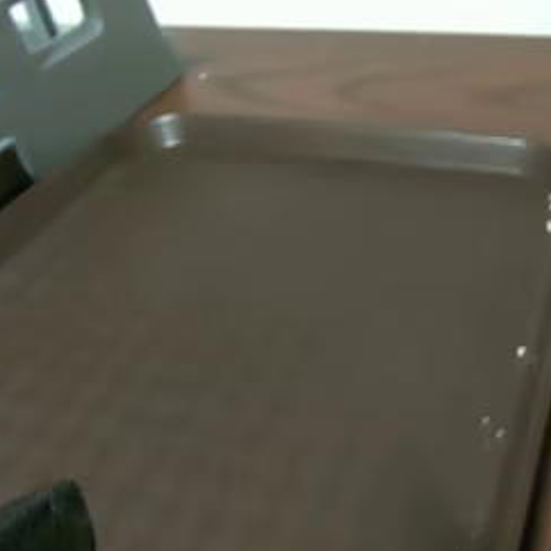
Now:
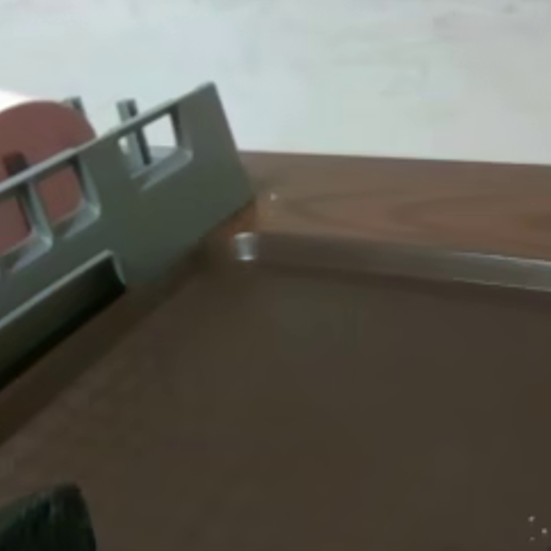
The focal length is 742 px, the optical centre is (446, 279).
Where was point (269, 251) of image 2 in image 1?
[198, 136]
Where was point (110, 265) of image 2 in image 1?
[13, 154]
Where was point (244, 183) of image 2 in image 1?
[169, 60]
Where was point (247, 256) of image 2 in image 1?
[171, 141]
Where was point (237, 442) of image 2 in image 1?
[162, 347]
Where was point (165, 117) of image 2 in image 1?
out of view
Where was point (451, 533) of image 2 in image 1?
[398, 439]
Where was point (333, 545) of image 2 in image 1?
[268, 456]
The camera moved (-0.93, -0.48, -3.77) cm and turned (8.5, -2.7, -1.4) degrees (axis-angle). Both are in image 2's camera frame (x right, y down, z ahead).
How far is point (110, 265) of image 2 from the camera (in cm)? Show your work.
Match in image 1: (13, 154)
Lens distortion: small
With the camera's turn undone = (13, 154) rotated by (-8.5, 2.7, 1.4) degrees = (66, 257)
Parallax in x = 66 - 110 = -44 px
Pixels from centre = 66 - 446 = -380 px
Depth = (focal length · move right - pixels from centre · move ahead) / parallax = (742 · (-0.93) - (-380) · (-3.77)) / (-44) = (-690.06 - 1432.6) / (-44) = -2122.66 / (-44) = 48.2 cm
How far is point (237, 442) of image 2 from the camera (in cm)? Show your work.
Match in image 1: (162, 347)
Lens distortion: small
With the camera's turn undone = (162, 347) rotated by (-8.5, 2.7, 1.4) degrees = (192, 452)
Parallax in x = 192 - 237 = -45 px
Pixels from centre = 192 - 446 = -254 px
Depth = (focal length · move right - pixels from centre · move ahead) / parallax = (742 · (-0.93) - (-254) · (-3.77)) / (-45) = (-690.06 - 957.58) / (-45) = -1647.64 / (-45) = 36.6 cm
